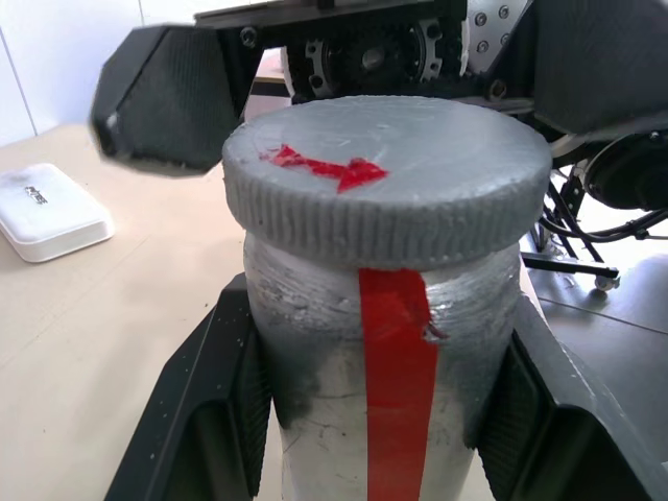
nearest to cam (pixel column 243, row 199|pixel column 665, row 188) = pixel column 243, row 199
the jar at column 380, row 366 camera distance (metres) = 0.058
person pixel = No person in this image.
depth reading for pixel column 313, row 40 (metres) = 0.111
